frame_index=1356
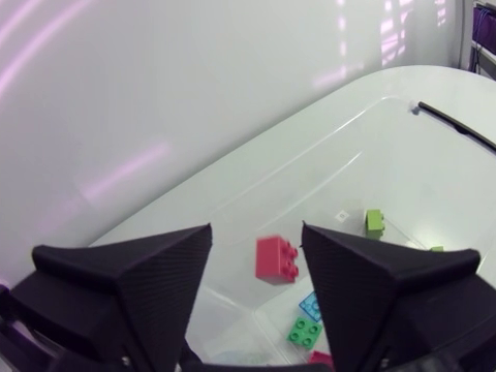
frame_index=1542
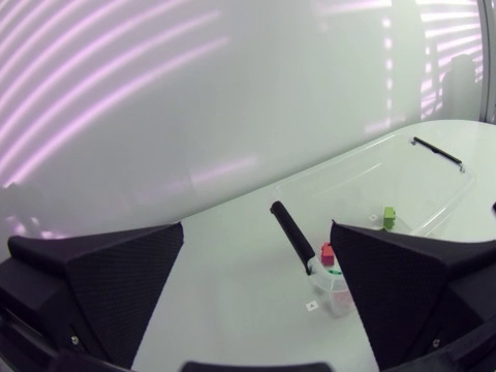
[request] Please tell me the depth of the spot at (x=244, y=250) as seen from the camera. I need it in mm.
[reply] 495 millimeters
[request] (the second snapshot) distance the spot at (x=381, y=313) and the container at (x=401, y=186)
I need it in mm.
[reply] 449 millimeters
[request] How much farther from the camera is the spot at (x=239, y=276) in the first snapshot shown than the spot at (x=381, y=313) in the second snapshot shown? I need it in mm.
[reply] 251 millimeters
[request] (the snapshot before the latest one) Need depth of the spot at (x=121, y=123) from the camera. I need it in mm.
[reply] 357 millimeters
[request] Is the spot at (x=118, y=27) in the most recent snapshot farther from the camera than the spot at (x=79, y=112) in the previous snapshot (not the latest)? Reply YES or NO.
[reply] YES
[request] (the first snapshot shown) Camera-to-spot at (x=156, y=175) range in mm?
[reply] 451 millimeters
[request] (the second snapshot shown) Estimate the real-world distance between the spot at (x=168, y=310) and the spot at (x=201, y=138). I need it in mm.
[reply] 401 millimeters
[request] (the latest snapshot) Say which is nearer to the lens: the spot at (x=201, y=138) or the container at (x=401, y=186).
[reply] The container at (x=401, y=186)
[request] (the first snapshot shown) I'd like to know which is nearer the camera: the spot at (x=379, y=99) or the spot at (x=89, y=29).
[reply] The spot at (x=89, y=29)
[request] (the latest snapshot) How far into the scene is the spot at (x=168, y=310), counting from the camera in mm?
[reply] 406 millimeters
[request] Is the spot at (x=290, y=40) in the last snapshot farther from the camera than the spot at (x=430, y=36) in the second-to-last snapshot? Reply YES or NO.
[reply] NO
